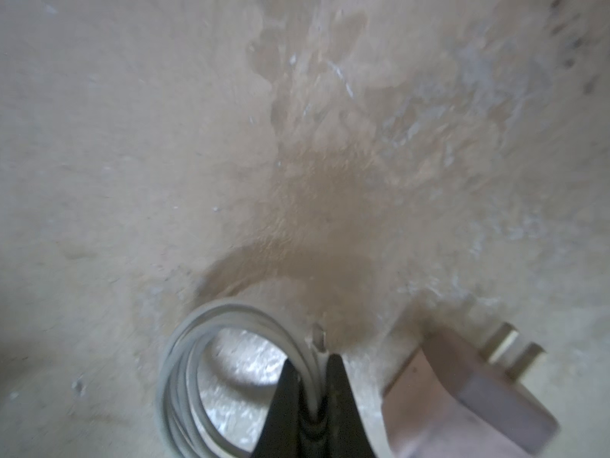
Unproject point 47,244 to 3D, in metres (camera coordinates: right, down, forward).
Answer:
(-0.123, 0.007, 0.124)

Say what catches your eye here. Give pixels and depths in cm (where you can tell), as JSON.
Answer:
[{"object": "pink plug", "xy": [477, 389], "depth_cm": 8.8}, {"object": "coiled white cable", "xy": [180, 357]}]

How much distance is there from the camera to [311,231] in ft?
0.37

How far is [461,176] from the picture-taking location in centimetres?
10.4

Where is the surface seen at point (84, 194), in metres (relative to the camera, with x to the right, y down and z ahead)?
(-0.102, -0.015, 0.119)

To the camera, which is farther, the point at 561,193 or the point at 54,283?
the point at 54,283

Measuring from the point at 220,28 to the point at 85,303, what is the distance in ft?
0.44

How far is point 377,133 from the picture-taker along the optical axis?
4.14 inches

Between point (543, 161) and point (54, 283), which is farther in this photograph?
point (54, 283)

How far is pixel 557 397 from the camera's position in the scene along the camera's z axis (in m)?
0.11

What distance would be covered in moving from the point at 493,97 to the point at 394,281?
78mm

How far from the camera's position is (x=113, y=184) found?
117 millimetres

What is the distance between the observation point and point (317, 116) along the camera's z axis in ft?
0.35

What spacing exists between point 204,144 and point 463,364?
12.9cm

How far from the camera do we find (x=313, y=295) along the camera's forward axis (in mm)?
115

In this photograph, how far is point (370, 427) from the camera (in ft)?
0.39

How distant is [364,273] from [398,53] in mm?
84
